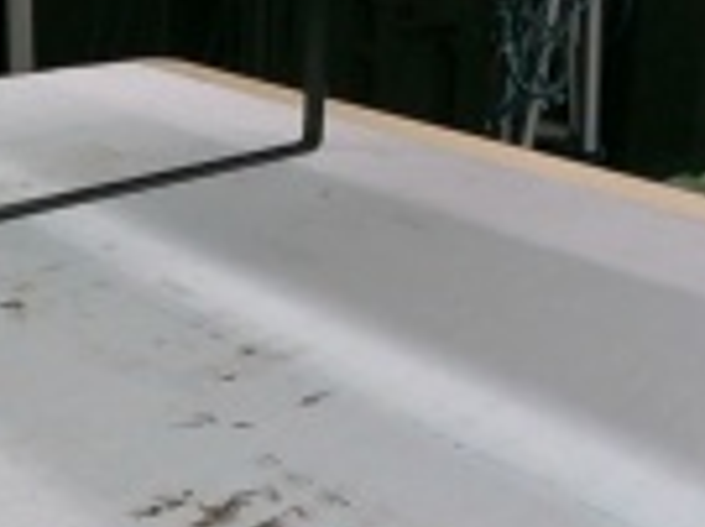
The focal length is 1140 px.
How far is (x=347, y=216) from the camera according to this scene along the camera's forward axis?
0.426 meters

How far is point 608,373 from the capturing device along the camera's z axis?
0.315 meters

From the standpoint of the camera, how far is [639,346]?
330 mm

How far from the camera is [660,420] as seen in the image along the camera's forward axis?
0.958ft

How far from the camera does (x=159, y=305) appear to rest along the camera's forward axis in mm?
342

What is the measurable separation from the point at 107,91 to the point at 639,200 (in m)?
0.299

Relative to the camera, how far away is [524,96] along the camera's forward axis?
7.993 feet

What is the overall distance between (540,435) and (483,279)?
0.098 m

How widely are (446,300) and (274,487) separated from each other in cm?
11.9

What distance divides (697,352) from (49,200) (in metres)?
0.232

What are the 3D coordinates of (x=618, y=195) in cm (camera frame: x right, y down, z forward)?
(10.3, -2.8, 46.2)

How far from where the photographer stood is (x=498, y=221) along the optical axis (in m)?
0.428

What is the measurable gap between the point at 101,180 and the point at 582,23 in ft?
6.974

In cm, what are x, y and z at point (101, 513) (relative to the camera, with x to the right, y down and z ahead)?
(-5.3, 5.2, 23.8)

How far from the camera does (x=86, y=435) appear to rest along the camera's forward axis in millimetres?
268

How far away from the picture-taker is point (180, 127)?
53.8 cm

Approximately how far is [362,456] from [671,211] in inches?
8.75

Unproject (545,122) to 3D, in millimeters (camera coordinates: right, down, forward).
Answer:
(416, -314, 2532)
